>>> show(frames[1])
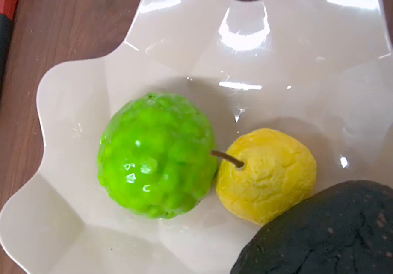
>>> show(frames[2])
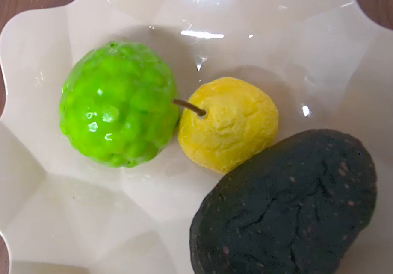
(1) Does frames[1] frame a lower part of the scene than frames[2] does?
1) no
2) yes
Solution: 1)
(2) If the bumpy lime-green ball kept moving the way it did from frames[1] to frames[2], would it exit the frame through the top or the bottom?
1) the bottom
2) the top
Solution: 2)
